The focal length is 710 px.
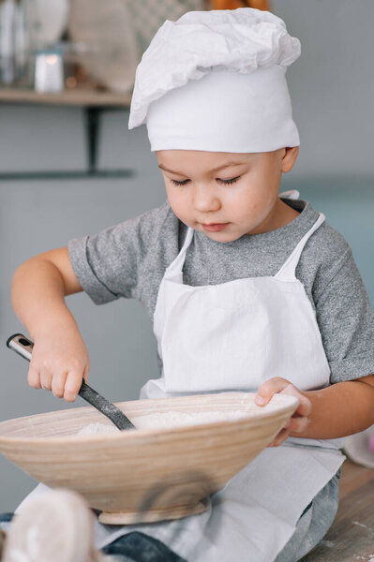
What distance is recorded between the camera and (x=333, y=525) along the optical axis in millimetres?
1036

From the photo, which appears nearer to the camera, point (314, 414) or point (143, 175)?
point (314, 414)

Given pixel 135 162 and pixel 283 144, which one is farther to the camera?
pixel 135 162

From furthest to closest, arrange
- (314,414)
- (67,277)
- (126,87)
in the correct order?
(126,87), (67,277), (314,414)

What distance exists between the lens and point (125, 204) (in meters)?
1.94

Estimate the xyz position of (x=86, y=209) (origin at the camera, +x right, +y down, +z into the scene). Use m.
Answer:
(-0.26, -0.19, 1.85)

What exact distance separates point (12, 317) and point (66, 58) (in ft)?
2.02

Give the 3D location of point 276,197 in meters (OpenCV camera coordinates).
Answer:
(0.12, -0.12, 0.99)

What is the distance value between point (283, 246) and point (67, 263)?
36 centimetres

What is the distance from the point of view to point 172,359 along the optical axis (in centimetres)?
101

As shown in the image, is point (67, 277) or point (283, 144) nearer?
point (283, 144)

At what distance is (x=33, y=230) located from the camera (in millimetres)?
1750

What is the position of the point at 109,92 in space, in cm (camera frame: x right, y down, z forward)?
(-19, -46, 172)

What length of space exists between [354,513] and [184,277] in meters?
0.45

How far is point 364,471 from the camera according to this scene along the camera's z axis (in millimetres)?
1323

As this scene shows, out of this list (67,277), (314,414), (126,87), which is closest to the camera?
(314,414)

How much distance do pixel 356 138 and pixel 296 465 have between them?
1.24 meters

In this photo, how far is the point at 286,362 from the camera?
0.98 meters

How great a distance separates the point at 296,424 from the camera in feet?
2.50

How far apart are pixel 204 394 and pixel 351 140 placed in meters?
1.25

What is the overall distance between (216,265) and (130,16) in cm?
94

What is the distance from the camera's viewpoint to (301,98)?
6.72 ft

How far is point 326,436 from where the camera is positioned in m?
0.90
